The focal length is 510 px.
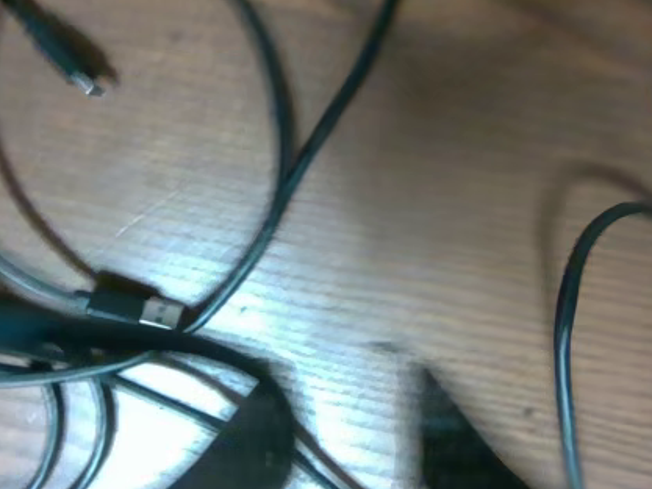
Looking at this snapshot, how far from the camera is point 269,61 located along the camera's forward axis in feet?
0.553

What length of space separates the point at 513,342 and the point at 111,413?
5.83 inches

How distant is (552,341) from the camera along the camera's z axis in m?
0.181

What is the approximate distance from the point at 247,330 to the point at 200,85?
0.086 metres

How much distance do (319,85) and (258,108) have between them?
2.2 centimetres

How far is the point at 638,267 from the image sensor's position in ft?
0.579

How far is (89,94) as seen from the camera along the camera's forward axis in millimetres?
171

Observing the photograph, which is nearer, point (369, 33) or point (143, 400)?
point (369, 33)

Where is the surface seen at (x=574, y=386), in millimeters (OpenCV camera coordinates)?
(91, 52, 183)

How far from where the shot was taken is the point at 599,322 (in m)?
0.180

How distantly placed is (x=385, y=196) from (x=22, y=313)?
0.443ft

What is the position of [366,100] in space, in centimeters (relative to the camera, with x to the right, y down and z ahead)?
(1.4, -4.9, 17.0)

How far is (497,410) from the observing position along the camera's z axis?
0.185m

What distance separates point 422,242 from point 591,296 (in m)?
0.064

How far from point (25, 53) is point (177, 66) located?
0.169 ft

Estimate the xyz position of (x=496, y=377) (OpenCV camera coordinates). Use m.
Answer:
(0.062, 0.048, 0.184)

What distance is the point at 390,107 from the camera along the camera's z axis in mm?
170

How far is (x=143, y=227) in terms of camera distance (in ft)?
0.583

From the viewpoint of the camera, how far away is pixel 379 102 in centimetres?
17.0
